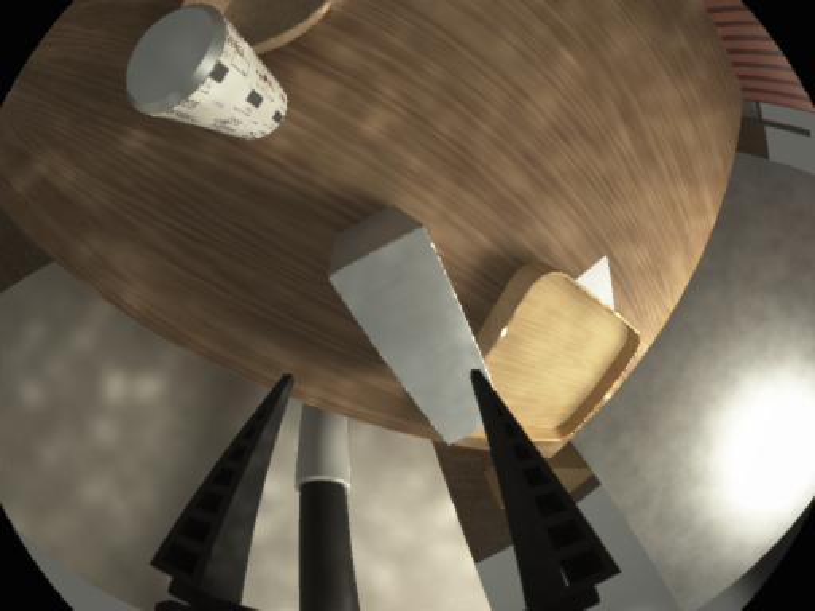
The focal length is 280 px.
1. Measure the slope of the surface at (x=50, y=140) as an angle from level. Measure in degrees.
0
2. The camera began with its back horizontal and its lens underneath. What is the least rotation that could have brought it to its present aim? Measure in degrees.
28
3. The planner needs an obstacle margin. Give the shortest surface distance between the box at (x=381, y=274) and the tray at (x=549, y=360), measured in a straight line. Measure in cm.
0.6
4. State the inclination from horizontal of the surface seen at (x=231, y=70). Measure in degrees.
90
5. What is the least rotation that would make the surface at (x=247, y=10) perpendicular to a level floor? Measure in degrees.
90
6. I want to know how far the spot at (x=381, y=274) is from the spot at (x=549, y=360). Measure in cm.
30.4
